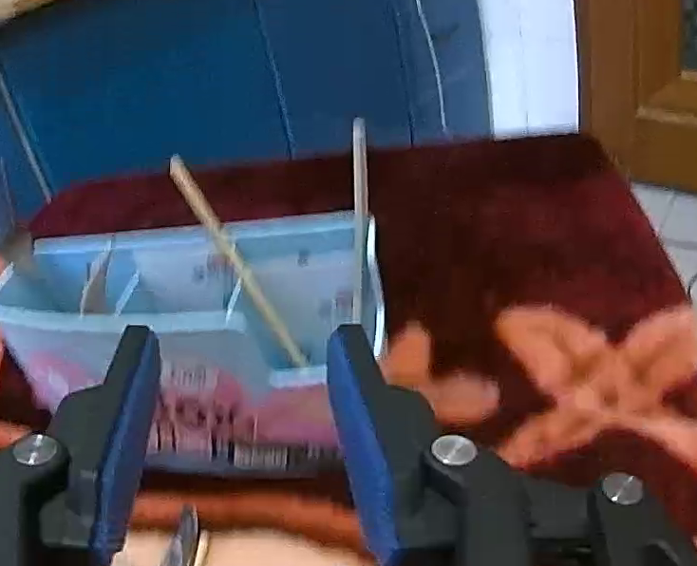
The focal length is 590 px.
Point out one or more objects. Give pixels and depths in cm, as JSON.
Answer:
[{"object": "wooden utensil", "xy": [238, 266], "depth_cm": 27.4}, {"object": "pale stick", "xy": [362, 198], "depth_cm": 25.1}, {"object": "light blue utensil organizer", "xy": [191, 323], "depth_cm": 22.5}]

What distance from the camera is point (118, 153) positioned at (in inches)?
33.25

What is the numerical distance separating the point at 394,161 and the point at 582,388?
0.926ft

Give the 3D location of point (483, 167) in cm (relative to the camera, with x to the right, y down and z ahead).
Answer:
(11.7, -9.4, 48.0)

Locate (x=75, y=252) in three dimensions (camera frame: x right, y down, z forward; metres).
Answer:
(-0.146, -0.014, 0.289)

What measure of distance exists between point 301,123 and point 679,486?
39.73 inches

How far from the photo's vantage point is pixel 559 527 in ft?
0.255

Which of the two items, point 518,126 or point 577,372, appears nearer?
point 577,372

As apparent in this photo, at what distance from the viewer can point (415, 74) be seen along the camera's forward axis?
1.346m

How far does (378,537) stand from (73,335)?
20.4 cm

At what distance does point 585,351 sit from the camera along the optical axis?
1.021 feet

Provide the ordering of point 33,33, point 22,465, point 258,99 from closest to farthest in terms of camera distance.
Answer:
1. point 22,465
2. point 33,33
3. point 258,99

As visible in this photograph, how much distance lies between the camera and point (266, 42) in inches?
38.75

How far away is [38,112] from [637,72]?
1.286 m

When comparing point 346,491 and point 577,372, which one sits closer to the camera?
point 346,491

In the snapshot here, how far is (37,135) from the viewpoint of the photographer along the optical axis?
2.397 feet

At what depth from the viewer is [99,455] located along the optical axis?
7.8 cm

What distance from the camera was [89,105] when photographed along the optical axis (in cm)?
77.7
